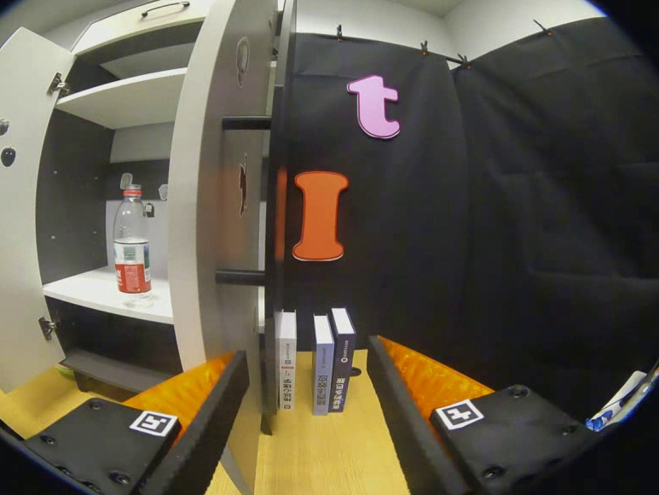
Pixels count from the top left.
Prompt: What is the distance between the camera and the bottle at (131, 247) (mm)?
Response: 328

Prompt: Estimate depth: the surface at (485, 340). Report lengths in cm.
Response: 78.9

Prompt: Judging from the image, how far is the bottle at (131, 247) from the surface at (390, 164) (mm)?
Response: 735

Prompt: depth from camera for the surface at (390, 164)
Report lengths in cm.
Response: 79.4

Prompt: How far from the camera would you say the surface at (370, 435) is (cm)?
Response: 45.1

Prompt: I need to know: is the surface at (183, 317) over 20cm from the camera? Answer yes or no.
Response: No

